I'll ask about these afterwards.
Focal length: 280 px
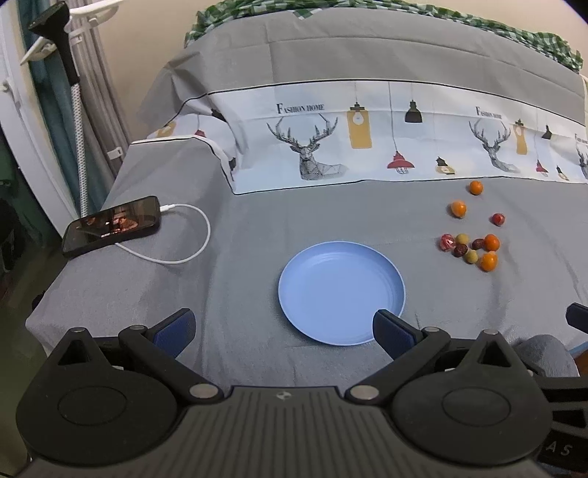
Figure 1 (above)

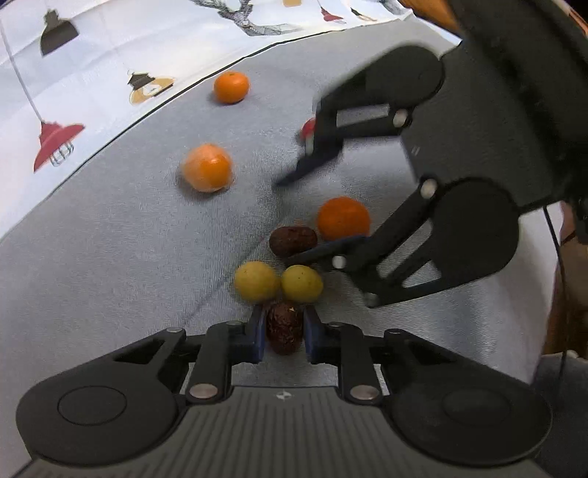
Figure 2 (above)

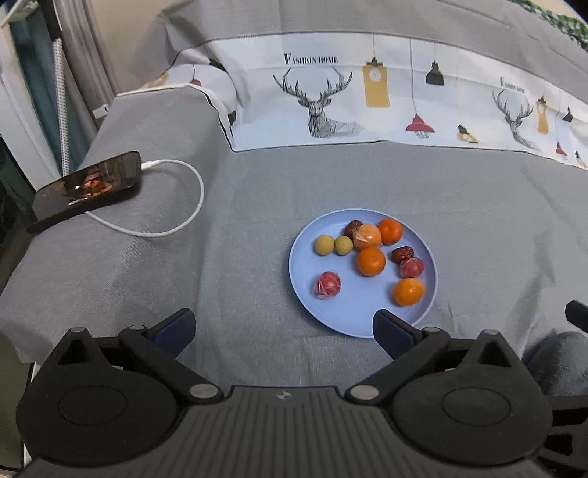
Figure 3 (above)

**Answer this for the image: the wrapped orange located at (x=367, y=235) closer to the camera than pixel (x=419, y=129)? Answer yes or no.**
Yes.

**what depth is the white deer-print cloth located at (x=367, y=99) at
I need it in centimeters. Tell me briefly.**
Close to 57.0 cm.

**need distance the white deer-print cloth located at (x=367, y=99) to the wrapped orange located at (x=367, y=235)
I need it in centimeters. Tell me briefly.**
I'd say 41.0 cm.

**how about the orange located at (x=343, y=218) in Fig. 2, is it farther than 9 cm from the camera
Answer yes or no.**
Yes.

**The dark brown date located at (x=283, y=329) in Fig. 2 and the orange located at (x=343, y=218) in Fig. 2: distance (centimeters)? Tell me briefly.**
Estimated: 8.2 cm.

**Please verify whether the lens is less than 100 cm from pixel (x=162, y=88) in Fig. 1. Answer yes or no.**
Yes.

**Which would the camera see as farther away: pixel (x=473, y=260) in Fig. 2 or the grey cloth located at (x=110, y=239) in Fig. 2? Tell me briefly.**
The grey cloth located at (x=110, y=239) in Fig. 2 lies farther out.

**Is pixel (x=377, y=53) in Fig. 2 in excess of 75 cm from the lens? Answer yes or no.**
No.

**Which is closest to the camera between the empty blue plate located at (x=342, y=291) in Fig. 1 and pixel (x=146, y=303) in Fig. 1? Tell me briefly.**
Pixel (x=146, y=303) in Fig. 1 is closer.

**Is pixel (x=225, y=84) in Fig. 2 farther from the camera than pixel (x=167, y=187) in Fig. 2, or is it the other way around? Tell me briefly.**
The farther one is pixel (x=225, y=84) in Fig. 2.

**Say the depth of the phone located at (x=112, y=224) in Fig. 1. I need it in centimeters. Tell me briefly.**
Its depth is about 33.1 cm.

